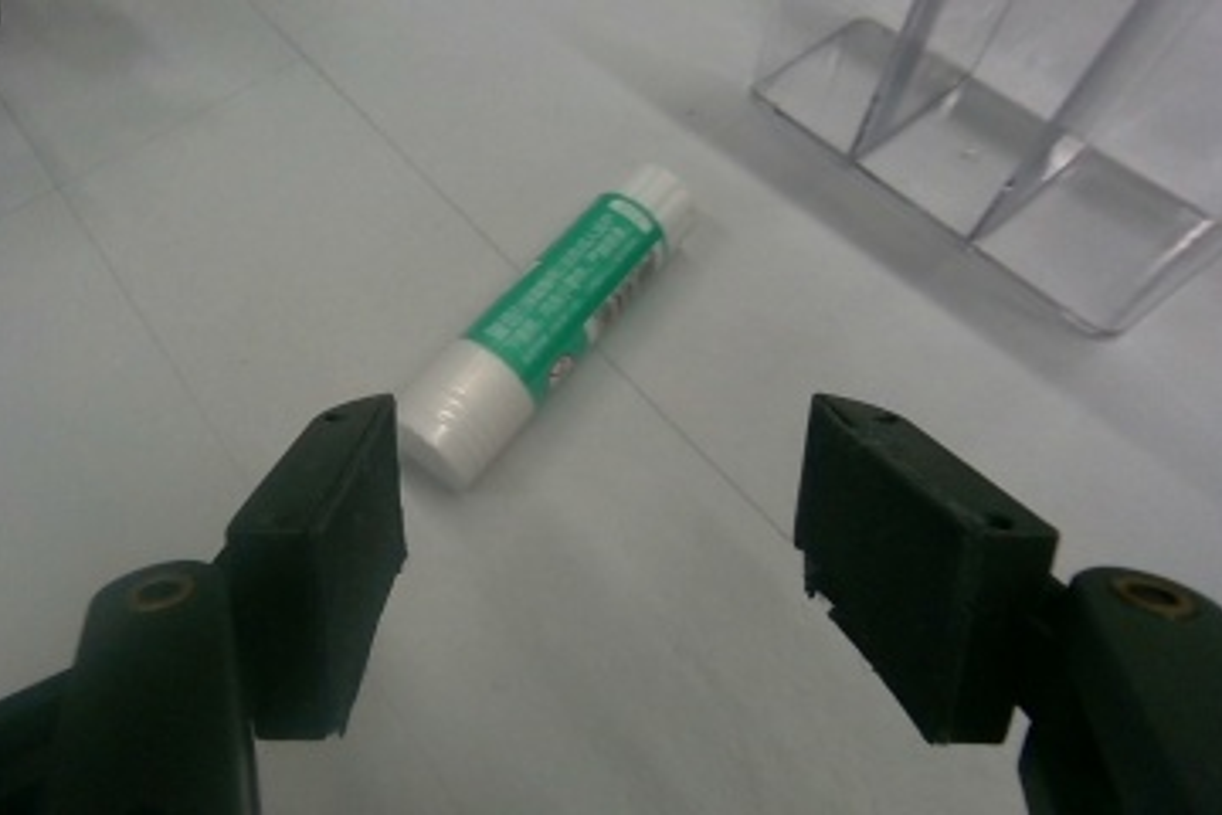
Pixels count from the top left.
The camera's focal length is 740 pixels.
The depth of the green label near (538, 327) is 17.0 centimetres.
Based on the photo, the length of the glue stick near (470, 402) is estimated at 9.6 centimetres.
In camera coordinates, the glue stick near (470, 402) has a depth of 16.3 centimetres.
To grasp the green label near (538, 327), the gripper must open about 2.3 centimetres.
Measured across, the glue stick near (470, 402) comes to 2.2 centimetres.
